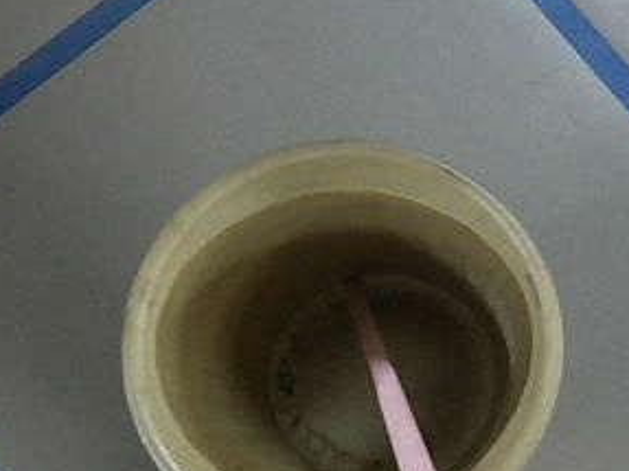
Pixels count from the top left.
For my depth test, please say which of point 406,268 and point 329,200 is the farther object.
Point 406,268.
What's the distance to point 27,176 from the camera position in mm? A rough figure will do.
Around 346 mm.
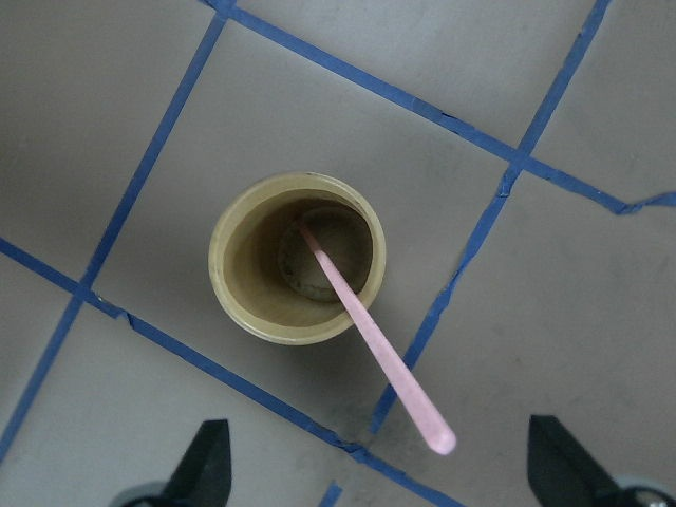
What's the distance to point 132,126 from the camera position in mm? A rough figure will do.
Around 366 mm.
